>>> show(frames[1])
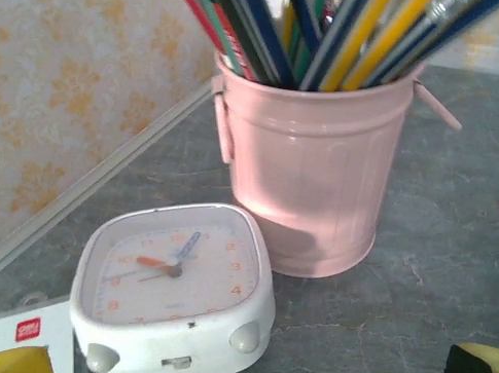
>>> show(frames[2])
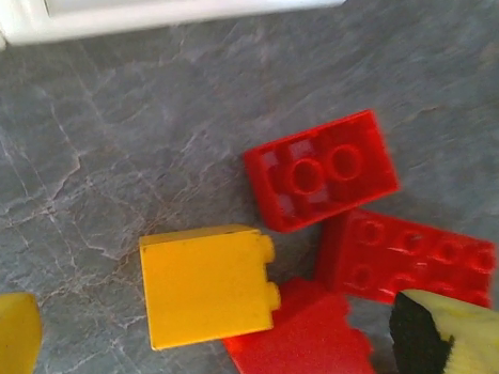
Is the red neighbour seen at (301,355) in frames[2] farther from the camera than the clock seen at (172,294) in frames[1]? No
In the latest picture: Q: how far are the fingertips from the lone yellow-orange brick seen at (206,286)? About 0.038m
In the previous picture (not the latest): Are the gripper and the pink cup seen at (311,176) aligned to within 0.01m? No
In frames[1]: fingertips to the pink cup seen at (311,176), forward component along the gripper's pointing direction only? About 0.106m
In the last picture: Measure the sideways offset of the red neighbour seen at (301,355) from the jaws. Right by 0.029m
